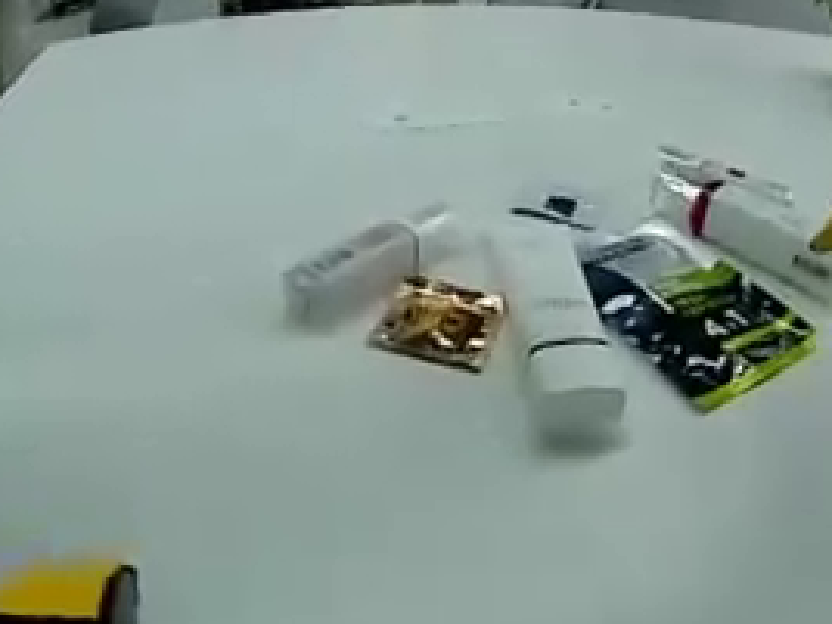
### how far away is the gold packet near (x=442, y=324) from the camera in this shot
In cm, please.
The depth is 36.2 centimetres.

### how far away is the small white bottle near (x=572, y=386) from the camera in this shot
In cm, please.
The depth is 29.3 centimetres.

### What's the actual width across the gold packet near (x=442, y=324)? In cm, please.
Around 6.4 centimetres across.

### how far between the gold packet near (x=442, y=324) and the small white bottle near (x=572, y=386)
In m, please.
Around 0.097 metres, point to point.

